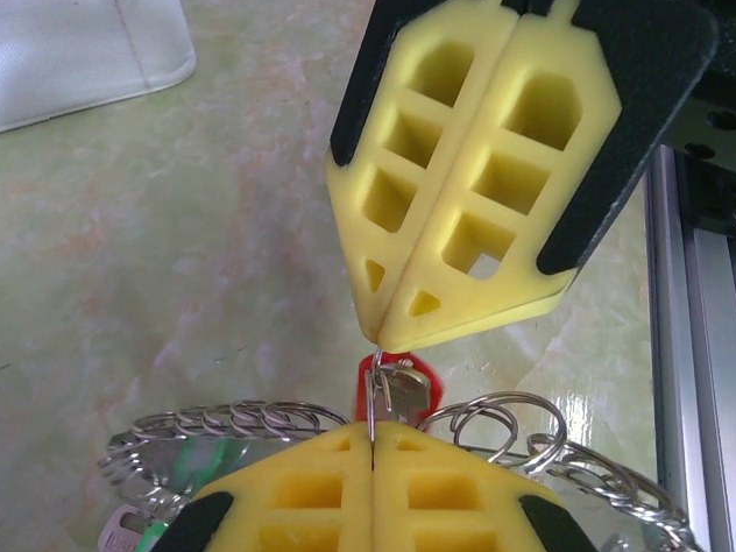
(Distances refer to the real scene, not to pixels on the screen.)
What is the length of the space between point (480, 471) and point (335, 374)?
0.580 ft

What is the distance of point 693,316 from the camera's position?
277 millimetres

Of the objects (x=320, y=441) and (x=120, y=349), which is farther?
(x=120, y=349)

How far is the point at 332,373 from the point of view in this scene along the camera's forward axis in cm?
24.3

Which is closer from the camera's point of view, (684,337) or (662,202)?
(684,337)

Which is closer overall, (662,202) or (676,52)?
(676,52)

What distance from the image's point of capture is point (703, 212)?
1.026 ft

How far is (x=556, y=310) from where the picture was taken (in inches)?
10.68

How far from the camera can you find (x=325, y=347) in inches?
9.89

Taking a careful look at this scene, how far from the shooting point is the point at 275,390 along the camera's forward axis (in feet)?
0.77

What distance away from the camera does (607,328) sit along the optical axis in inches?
10.44

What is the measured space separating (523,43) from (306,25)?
0.44 meters

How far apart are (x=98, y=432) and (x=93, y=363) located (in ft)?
0.12

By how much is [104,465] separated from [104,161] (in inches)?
8.59

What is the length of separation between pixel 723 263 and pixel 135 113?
0.44m

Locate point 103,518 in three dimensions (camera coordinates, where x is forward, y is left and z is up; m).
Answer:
(0.199, 0.116, -0.107)

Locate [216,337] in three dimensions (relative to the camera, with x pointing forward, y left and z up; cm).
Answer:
(25.2, 8.4, -3.4)

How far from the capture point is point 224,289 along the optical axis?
270 mm

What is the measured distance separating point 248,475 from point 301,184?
0.889 feet

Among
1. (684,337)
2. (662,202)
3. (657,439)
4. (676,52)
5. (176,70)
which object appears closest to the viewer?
(676,52)

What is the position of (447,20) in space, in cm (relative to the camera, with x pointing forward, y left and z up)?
(7.8, -1.4, 4.4)

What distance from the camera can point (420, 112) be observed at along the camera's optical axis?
8.1 centimetres

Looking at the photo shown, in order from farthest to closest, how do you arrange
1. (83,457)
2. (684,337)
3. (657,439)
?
(684,337) → (657,439) → (83,457)
